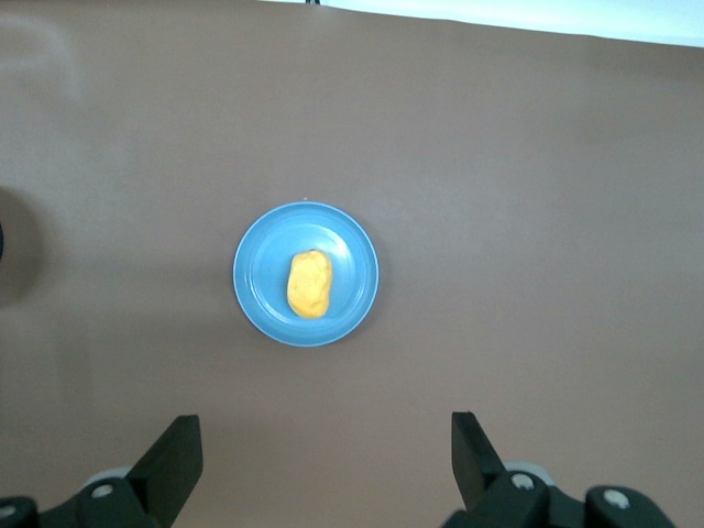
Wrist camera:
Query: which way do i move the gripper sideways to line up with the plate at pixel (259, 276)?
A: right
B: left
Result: B
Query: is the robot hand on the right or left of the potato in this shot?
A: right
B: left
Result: A
